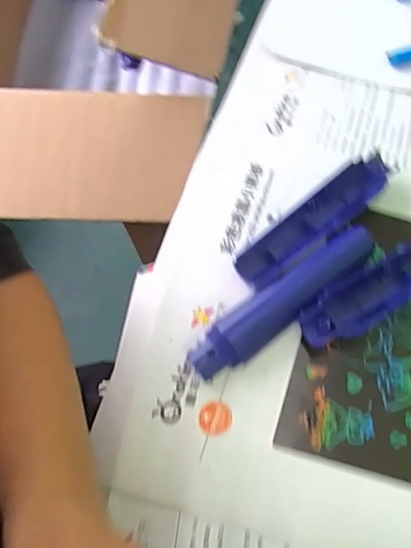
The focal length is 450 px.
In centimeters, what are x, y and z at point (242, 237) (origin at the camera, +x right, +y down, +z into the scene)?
(3.3, -2.9, 37.4)

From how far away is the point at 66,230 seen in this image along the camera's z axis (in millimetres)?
1062

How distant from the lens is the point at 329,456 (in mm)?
299

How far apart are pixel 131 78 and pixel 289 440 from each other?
2.205ft

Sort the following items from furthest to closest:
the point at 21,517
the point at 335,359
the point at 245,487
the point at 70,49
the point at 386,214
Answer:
the point at 70,49 > the point at 386,214 > the point at 335,359 > the point at 245,487 > the point at 21,517

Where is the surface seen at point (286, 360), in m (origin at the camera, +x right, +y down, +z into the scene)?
(0.062, 0.065, 0.329)

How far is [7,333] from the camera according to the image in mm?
294

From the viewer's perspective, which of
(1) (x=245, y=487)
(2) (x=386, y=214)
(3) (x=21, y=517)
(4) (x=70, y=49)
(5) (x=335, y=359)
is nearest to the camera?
(3) (x=21, y=517)

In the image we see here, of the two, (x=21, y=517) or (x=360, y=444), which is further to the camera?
(x=360, y=444)

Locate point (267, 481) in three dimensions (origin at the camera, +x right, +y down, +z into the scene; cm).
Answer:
(4.3, 14.0, 29.6)

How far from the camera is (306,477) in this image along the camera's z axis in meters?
0.294

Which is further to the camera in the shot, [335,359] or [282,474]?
[335,359]

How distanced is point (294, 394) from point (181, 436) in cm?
8.3

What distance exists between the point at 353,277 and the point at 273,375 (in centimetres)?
9.7

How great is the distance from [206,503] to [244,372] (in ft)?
0.289

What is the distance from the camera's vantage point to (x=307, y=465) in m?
0.297

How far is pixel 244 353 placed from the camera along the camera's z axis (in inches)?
13.06

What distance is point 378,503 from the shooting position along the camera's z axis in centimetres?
28.3

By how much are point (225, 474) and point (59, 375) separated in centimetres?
12.3

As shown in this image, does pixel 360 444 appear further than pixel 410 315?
No

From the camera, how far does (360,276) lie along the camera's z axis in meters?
0.339

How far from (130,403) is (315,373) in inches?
5.23

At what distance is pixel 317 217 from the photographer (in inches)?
14.51
